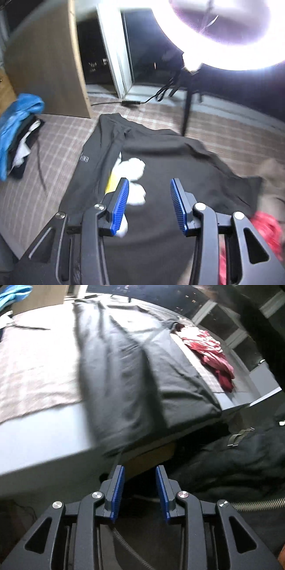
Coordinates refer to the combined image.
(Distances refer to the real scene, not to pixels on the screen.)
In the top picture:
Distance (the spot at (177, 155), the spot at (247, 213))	22 cm.
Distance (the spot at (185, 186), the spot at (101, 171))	20 cm.
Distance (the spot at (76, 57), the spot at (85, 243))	39 cm.
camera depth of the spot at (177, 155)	31 cm.
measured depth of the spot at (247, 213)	18 cm.
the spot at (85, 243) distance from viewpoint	5 cm.
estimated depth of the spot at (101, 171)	31 cm.
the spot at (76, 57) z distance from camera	27 cm.
